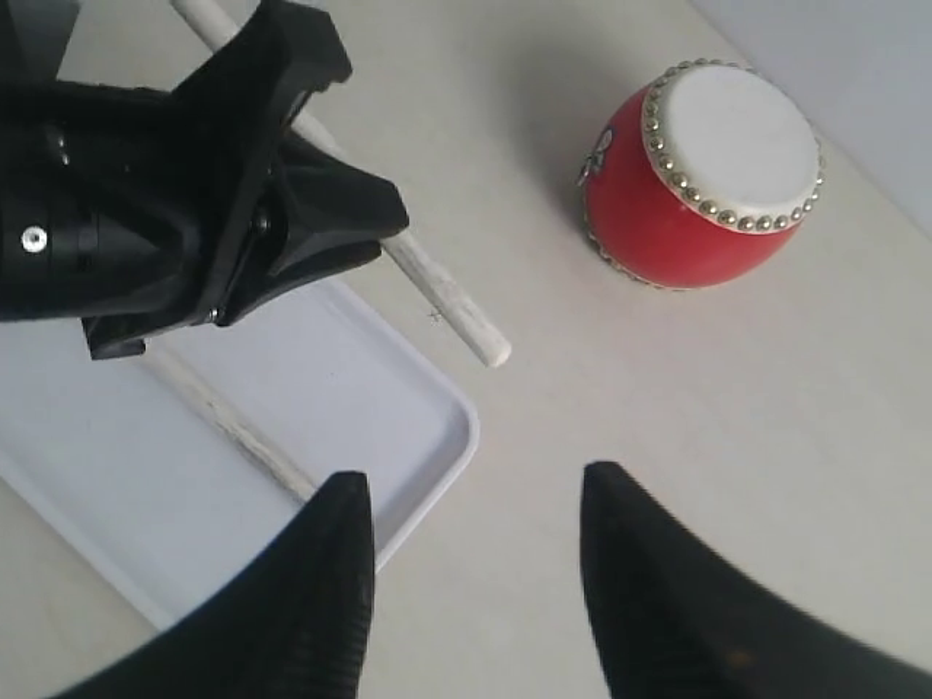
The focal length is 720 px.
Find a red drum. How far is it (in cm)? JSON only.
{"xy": [701, 178], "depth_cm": 41.5}
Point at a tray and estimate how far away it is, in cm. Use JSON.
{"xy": [156, 498], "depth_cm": 37.5}
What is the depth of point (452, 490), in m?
0.416
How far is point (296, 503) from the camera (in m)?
0.391
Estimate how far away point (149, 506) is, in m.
0.373
